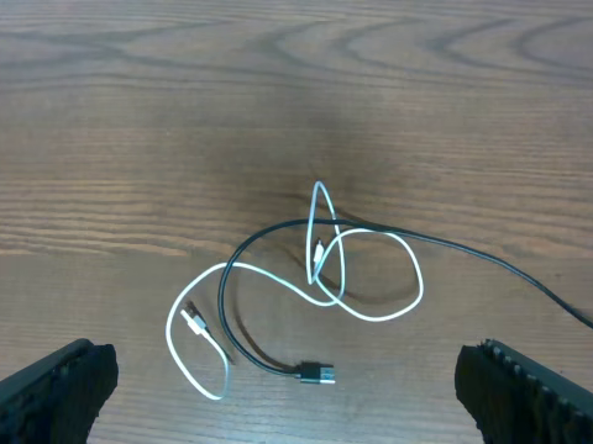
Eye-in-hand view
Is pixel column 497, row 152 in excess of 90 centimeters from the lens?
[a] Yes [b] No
[b] No

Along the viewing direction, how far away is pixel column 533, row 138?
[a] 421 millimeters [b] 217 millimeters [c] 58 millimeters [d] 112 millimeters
[a] 421 millimeters

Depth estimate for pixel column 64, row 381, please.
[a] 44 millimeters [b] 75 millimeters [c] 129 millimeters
[b] 75 millimeters

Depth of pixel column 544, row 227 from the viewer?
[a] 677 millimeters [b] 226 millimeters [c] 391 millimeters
[c] 391 millimeters

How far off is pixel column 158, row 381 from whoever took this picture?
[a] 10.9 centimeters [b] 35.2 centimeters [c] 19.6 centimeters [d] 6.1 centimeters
[b] 35.2 centimeters

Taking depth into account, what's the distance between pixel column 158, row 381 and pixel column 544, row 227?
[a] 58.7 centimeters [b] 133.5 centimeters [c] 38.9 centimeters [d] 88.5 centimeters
[c] 38.9 centimeters

